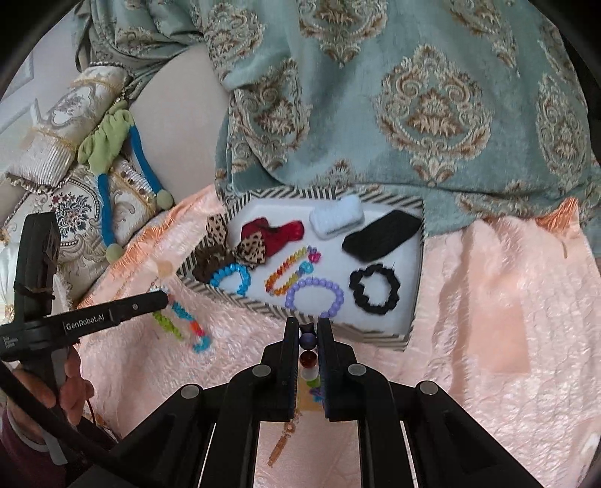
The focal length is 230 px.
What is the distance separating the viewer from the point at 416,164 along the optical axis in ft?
1.089

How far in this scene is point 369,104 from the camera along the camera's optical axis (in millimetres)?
320

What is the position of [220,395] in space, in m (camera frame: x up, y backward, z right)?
(-0.045, -0.069, -0.029)

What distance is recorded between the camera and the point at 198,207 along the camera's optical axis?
1.762 feet

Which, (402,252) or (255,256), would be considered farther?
(255,256)

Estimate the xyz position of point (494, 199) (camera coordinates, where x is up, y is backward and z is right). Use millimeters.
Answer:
(112, -276, 319)

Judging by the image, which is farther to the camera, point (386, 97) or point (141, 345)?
point (386, 97)

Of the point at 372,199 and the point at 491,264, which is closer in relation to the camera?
the point at 491,264

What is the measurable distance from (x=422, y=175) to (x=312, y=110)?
0.741 ft

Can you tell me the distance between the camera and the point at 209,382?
0.221 meters

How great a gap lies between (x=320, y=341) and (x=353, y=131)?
0.386m

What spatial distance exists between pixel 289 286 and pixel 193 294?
0.161 metres

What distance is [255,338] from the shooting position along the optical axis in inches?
10.04

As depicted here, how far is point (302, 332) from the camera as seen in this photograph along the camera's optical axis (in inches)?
4.64

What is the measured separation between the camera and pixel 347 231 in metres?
0.342

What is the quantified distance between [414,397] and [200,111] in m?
0.700

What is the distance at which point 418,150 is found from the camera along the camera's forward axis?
322mm
